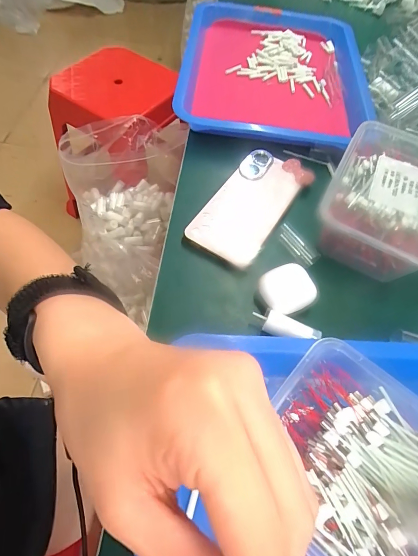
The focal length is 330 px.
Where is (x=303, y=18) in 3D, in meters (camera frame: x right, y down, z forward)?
(0.161, -0.443, 0.562)

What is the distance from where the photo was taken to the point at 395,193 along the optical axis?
317mm

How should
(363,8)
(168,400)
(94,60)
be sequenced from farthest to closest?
(94,60)
(363,8)
(168,400)

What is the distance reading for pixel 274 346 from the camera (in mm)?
264

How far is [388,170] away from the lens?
0.331 m

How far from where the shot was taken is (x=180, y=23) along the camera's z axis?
1851 millimetres

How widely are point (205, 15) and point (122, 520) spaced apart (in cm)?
68.7

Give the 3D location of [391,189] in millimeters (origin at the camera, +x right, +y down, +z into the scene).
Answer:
(177, -86, 320)

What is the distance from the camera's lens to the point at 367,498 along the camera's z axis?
0.719 ft

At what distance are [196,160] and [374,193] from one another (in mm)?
206

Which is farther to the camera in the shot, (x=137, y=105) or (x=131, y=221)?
(x=137, y=105)

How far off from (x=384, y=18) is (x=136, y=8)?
1.879 meters

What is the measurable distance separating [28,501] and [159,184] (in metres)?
0.798

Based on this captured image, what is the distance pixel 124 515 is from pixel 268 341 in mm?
184

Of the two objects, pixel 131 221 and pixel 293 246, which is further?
pixel 131 221

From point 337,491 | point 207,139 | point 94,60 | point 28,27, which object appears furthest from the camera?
point 28,27

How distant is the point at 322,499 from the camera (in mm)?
214

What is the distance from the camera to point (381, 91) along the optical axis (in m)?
0.469

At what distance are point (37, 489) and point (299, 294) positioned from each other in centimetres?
40.2

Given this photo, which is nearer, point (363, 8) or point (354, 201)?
point (354, 201)

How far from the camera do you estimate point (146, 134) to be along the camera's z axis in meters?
0.875

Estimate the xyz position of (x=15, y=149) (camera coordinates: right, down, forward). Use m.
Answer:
(-0.779, -0.521, 1.333)

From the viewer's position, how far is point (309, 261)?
1.119ft
